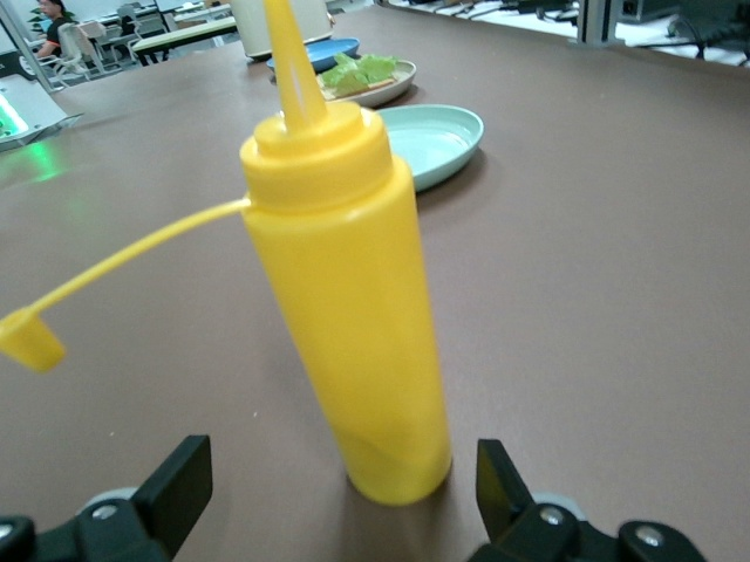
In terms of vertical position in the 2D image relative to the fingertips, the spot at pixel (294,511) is further down.
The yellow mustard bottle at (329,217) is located 4 inches from the end effector's fingertips.
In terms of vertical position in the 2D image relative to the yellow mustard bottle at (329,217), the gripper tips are further down.
